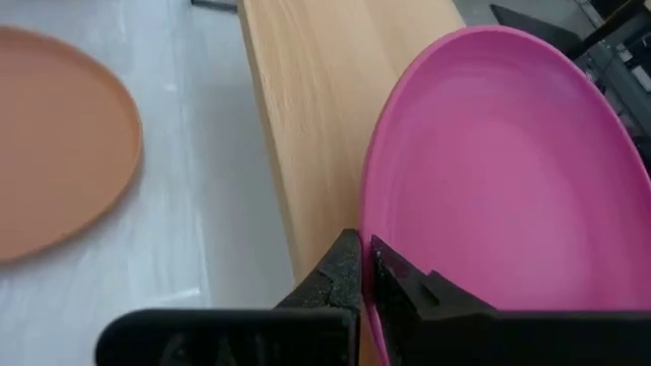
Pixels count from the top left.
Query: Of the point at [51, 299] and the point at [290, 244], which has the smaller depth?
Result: the point at [290, 244]
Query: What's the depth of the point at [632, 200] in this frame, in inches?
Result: 6.7 inches
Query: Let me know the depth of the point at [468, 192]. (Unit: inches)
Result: 5.8 inches
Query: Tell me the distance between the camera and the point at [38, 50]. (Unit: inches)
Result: 9.5 inches
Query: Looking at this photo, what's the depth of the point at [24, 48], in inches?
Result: 9.4 inches
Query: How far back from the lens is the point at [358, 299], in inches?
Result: 2.5 inches
